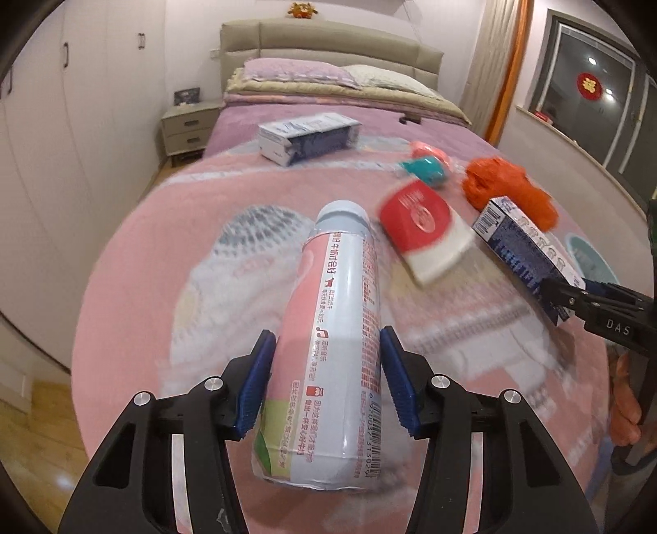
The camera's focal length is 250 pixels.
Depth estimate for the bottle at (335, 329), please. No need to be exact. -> 10 cm
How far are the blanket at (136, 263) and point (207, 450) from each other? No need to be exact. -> 18 cm
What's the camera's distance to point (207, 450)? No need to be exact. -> 5 cm
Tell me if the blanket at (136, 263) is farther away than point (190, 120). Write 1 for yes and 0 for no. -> 0
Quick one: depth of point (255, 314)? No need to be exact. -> 16 cm
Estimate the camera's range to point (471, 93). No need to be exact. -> 177 cm
